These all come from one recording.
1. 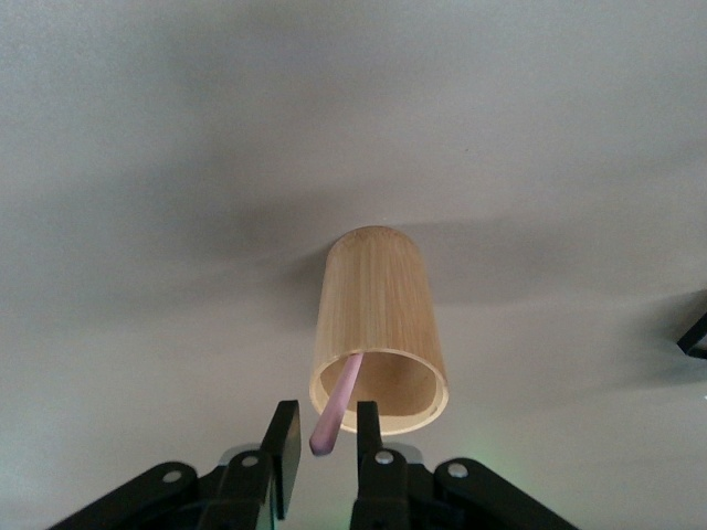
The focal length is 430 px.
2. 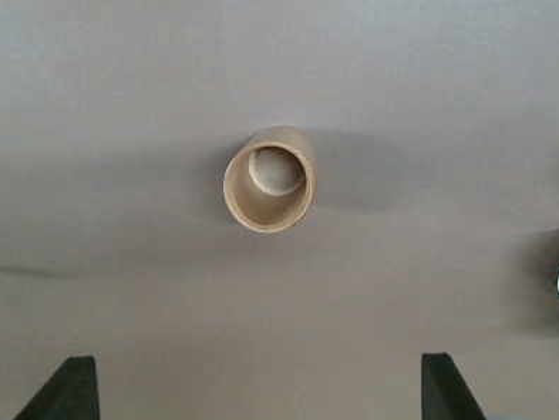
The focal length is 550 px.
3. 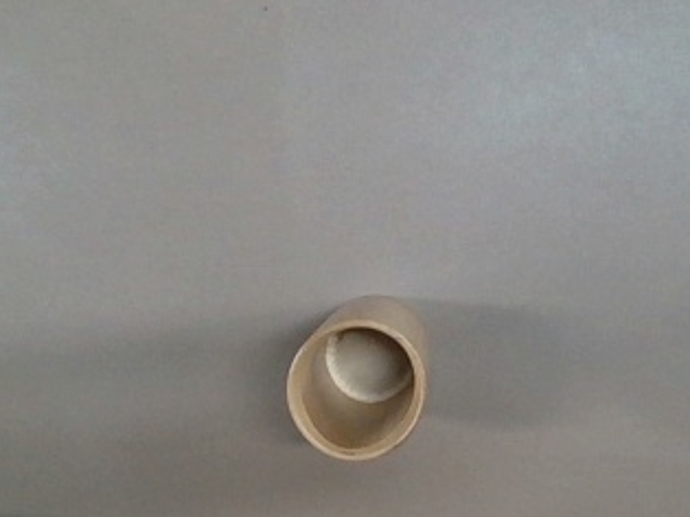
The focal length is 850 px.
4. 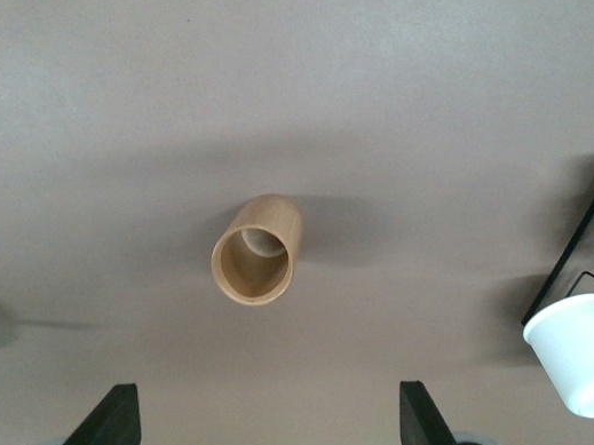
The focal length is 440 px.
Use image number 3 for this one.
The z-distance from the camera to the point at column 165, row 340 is 24.4 inches.
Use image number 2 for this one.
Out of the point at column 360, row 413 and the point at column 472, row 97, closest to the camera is the point at column 472, row 97.
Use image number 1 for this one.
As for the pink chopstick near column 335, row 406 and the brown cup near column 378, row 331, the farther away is the brown cup.
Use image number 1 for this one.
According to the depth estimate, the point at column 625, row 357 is 16.1 inches from the camera.
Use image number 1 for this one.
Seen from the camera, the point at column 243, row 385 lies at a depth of 17.2 inches.
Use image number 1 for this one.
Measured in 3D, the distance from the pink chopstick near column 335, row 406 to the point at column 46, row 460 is 20.8 inches.
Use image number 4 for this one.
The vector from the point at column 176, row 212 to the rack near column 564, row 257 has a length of 18.2 inches.
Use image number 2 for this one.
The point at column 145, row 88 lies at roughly 23.3 inches from the camera.
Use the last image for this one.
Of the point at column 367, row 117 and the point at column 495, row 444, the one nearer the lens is the point at column 367, row 117.
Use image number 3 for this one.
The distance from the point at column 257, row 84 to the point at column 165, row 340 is 7.6 inches.
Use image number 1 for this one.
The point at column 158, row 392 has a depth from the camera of 17.4 inches.
